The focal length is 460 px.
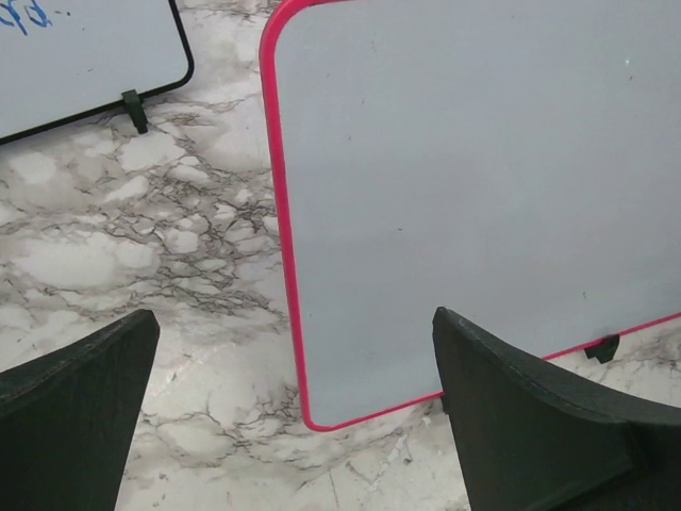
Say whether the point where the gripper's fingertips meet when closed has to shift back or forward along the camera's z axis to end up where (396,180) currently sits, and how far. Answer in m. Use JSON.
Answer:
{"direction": "forward", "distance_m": 0.095}

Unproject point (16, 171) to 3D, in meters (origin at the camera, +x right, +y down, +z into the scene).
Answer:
(-0.289, -0.075, 0.393)

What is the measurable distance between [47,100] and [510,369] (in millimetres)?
430

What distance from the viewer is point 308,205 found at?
232 millimetres

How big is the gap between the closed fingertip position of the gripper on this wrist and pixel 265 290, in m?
0.262

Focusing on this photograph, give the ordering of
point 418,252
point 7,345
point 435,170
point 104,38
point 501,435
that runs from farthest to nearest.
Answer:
point 104,38
point 7,345
point 418,252
point 435,170
point 501,435

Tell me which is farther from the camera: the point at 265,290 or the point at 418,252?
the point at 265,290

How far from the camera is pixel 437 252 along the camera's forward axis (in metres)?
0.284

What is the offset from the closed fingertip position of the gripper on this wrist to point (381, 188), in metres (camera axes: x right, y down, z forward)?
(0.036, -0.055, 0.095)

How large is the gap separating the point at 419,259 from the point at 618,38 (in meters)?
0.153

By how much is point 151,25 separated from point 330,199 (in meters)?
0.275

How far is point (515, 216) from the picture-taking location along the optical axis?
29.1 centimetres

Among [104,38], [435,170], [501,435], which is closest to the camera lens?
[501,435]

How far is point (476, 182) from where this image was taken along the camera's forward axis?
0.264 metres

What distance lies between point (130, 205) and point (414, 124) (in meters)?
0.286

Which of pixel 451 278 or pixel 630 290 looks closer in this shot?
pixel 451 278

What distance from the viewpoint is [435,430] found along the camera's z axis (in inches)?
15.61

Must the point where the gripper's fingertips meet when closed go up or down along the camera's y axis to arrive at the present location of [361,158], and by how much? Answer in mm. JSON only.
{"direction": "up", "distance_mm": 68}

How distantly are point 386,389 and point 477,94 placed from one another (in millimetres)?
217

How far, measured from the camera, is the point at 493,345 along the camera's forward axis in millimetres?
109

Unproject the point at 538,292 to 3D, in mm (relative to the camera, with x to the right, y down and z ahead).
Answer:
(146, 27, 346)

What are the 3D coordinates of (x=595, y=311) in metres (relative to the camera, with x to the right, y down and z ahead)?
(0.211, 0.047, 0.391)

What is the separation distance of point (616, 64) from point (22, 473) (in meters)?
0.302

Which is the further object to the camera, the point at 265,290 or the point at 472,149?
the point at 265,290

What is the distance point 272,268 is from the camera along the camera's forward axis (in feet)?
1.352

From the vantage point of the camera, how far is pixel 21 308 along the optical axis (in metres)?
0.360

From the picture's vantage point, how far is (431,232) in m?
0.273
